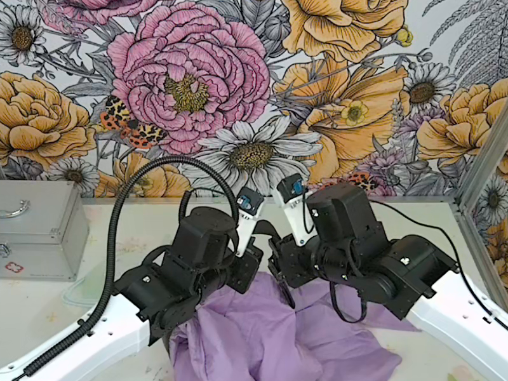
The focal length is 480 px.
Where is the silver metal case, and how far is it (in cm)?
(14, 229), 97.0 cm
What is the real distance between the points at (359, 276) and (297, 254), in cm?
13.9
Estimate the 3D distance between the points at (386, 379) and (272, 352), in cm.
24.9
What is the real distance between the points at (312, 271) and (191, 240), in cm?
18.1
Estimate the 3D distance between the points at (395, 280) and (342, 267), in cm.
8.3
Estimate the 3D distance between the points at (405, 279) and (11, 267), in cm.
84.1
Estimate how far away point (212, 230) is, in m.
0.566
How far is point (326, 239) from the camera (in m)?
0.576
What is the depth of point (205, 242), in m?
0.567
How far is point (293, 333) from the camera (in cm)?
84.9
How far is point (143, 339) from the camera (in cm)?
53.7
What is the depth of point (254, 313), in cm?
87.6
